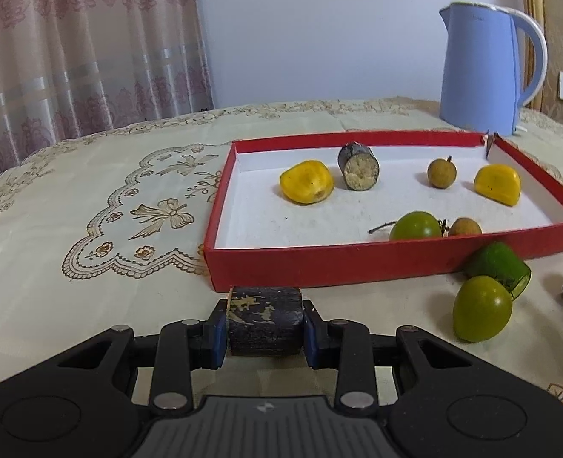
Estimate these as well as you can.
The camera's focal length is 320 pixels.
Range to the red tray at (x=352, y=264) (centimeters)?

17.9 cm

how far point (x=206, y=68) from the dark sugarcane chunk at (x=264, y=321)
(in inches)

53.6 in

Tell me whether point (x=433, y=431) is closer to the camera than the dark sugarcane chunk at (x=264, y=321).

yep

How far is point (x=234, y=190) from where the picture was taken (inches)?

11.5 in

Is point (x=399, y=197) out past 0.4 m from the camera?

nope

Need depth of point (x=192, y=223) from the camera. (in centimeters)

26.3 cm

